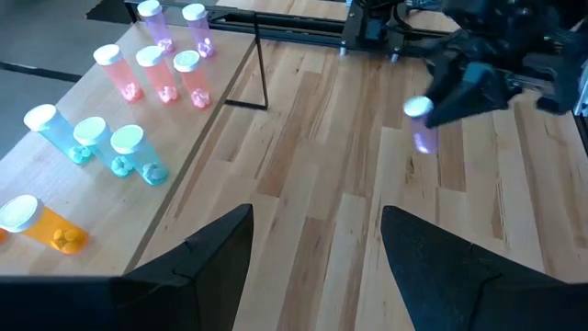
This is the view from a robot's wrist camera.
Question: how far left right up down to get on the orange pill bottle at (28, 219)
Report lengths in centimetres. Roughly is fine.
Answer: That's 20 cm to the left and 5 cm down.

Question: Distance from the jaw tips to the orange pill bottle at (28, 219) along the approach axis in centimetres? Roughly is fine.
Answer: 8 cm forward.

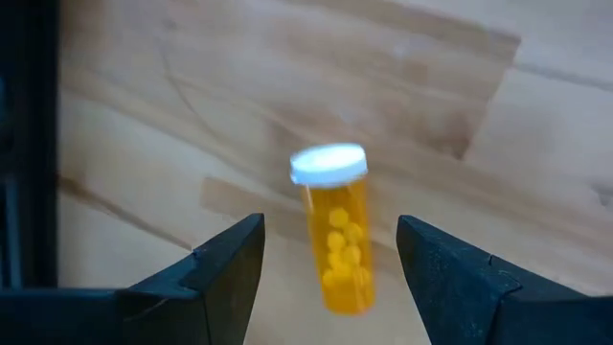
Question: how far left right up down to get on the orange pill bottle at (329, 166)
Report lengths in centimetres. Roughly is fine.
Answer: That's 0 cm to the left and 2 cm up.

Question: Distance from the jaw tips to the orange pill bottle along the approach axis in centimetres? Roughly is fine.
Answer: 1 cm forward.

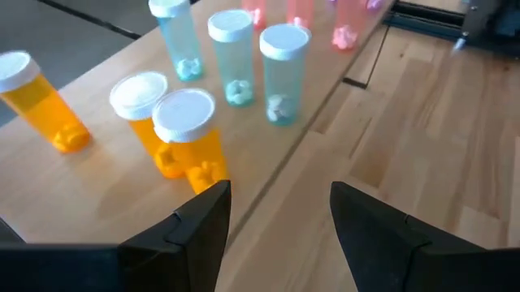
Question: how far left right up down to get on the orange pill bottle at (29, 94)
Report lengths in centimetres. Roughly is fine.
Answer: That's 13 cm to the left and 3 cm up.

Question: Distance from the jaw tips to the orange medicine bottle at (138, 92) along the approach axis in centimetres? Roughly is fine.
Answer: 2 cm forward.

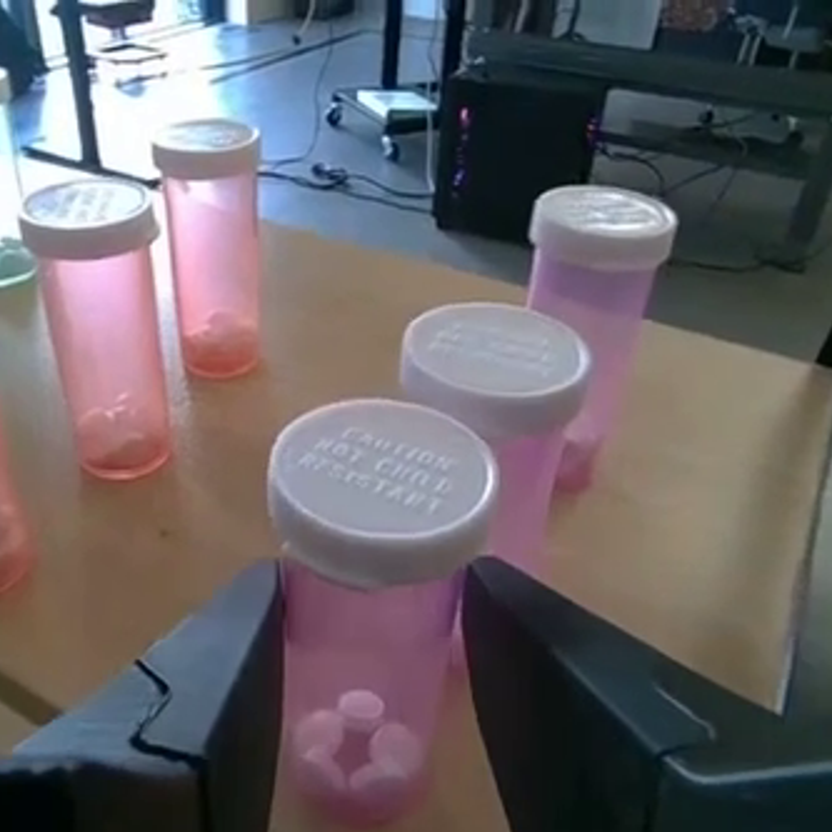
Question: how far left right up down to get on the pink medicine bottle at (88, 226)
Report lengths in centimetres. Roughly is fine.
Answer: That's 5 cm to the left and 4 cm up.

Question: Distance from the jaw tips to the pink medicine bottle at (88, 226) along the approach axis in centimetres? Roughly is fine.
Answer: 6 cm forward.

